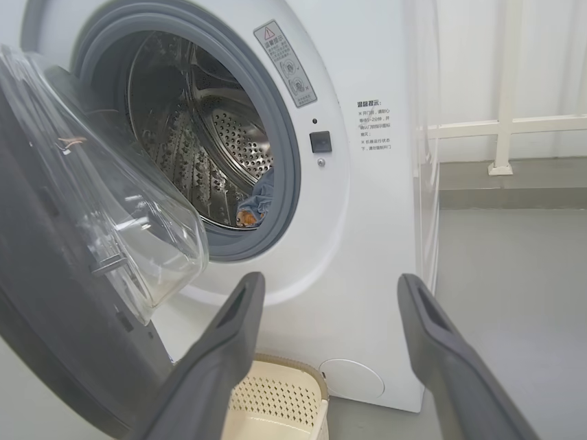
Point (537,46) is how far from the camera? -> About 102.1 cm.
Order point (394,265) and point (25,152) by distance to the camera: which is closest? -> Point (25,152).
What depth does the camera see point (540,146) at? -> About 118.0 cm.
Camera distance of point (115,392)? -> About 20.0 cm.
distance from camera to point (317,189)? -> About 40.8 cm.
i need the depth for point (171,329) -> About 66.4 cm.
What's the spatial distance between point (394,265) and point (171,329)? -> About 48.0 cm.
